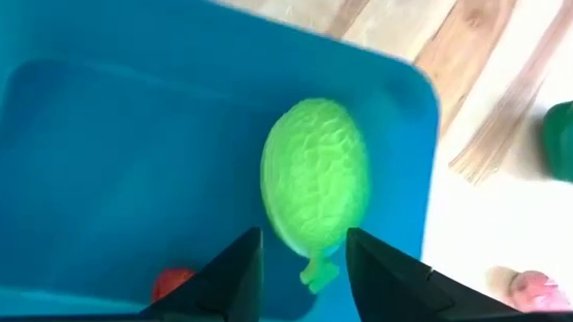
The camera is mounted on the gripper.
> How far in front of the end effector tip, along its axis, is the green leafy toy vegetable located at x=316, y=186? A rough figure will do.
The green leafy toy vegetable located at x=316, y=186: 3cm.
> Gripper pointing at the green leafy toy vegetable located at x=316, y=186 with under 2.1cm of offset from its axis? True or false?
true
